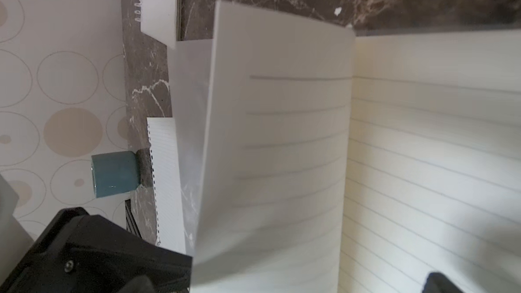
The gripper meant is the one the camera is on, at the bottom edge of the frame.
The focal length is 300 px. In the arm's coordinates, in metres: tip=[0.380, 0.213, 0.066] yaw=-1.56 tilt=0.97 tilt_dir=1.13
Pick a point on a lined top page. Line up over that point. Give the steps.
Lined top page: pixel (489, 118)
Spot straight below the gripper: (391, 240)
Gap right in the image ~ 0.035 m
Gap up in the image ~ 0.052 m
Image right, in the arm's axes = (cos(yaw), sin(yaw)) = (cos(-1.56), sin(-1.56)) = (0.011, -1.000)
Image up, in the arm's axes = (-sin(yaw), cos(yaw)) = (1.000, 0.011)
Move = gap right * image right + gap up * image up = 0.035 * (0.011, -1.000) + 0.052 * (1.000, 0.011) = (0.052, -0.034) m
Target = tip + move = (0.380, 0.213) + (0.052, -0.034) = (0.432, 0.179) m
Distance to move = sqrt(0.052**2 + (-0.034)**2) = 0.062 m
Lined up to begin with (within 0.02 m)? 0.062 >= 0.02, so no
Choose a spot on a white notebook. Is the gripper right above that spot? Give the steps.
White notebook: pixel (398, 156)
Spot straight below the gripper: (391, 240)
Gap right in the image ~ 0.002 m
Gap up in the image ~ 0.035 m
Image right, in the arm's axes = (cos(yaw), sin(yaw)) = (cos(-1.56), sin(-1.56)) = (0.011, -1.000)
Image up, in the arm's axes = (-sin(yaw), cos(yaw)) = (1.000, 0.011)
Move = gap right * image right + gap up * image up = 0.002 * (0.011, -1.000) + 0.035 * (1.000, 0.011) = (0.035, -0.002) m
Target = tip + move = (0.380, 0.213) + (0.035, -0.002) = (0.415, 0.211) m
Distance to move = sqrt(0.035**2 + (-0.002)**2) = 0.035 m
Lined up (within 0.02 m)? 0.035 >= 0.02, so no
